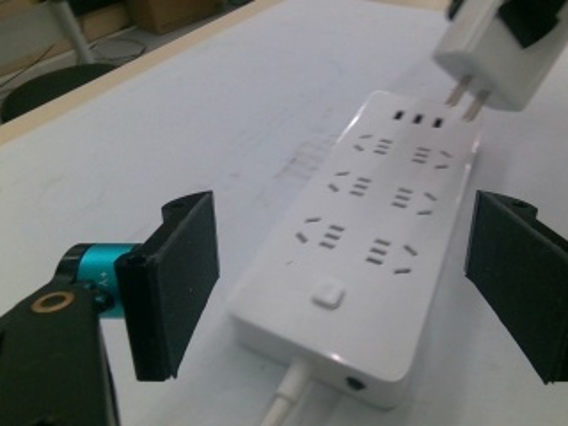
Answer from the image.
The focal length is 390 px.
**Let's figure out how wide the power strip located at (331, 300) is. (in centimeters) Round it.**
9cm

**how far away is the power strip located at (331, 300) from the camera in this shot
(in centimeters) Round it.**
17cm

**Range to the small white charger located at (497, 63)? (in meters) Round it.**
0.16m

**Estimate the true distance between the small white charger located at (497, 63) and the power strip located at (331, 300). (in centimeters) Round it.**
12cm

